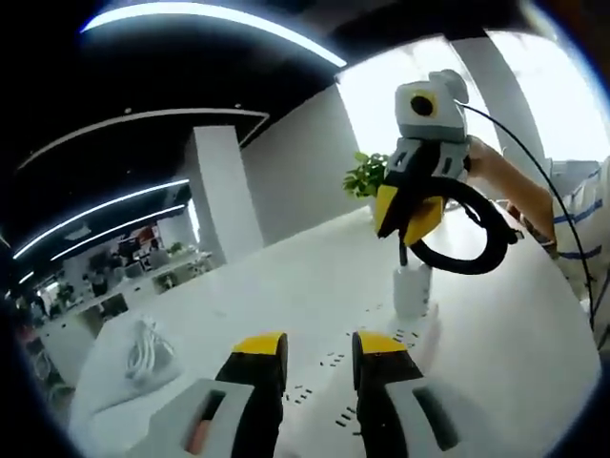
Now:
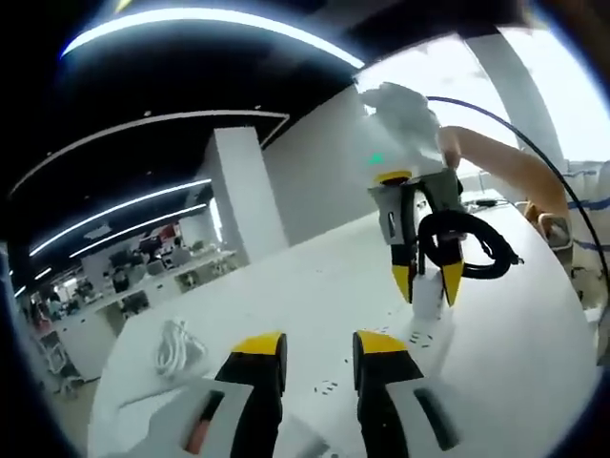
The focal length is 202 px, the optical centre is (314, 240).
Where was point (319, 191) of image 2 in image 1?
[297, 191]
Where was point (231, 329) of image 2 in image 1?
[202, 330]
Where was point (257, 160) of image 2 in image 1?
[236, 160]
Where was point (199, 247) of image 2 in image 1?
[177, 249]
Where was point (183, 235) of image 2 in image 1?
[161, 236]
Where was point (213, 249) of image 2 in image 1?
[190, 251]
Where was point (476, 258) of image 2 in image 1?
[458, 252]
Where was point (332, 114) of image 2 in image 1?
[312, 114]
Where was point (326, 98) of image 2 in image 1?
[307, 98]
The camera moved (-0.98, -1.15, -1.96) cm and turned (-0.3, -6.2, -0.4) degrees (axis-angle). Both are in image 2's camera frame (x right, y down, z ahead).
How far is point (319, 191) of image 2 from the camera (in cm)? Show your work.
In image 1: (297, 191)
Lens distortion: small
Corrected for the turn = (297, 191) rotated by (0.3, 6.2, 0.4) degrees = (319, 190)
Disparity in y = 190 - 191 = -1 px, too small to triangulate
Depth ~ 302.9 cm
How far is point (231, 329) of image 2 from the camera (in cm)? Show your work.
In image 1: (202, 330)
Lens distortion: too large to triangulate
Depth ~ 35.0 cm
